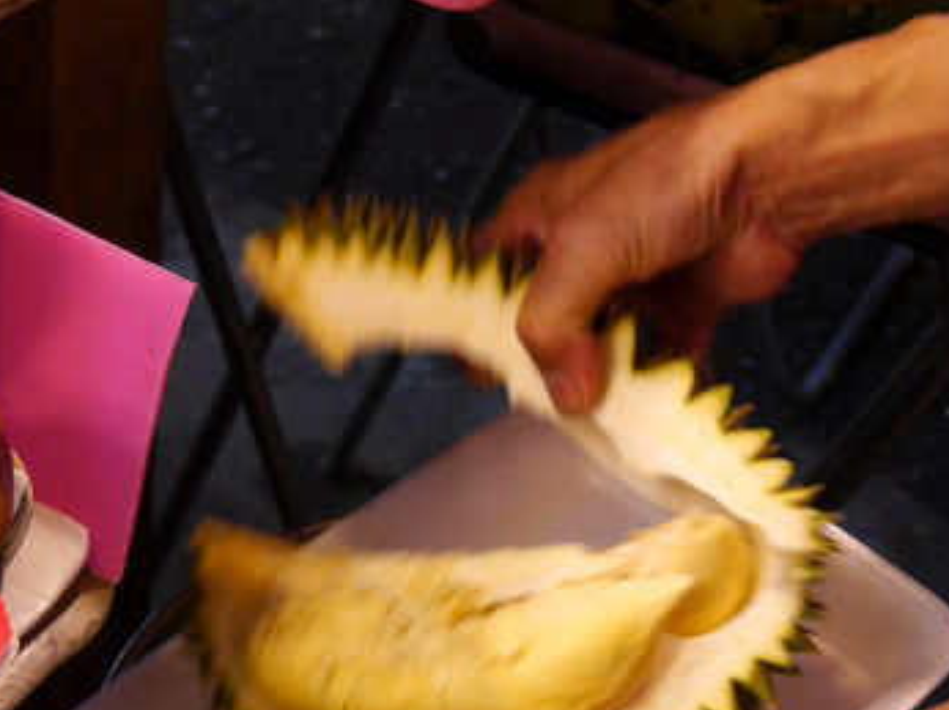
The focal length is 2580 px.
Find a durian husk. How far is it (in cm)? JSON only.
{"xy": [621, 434], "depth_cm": 78.3}
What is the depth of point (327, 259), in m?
0.788
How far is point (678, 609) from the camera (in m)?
0.755
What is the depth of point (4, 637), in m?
0.603
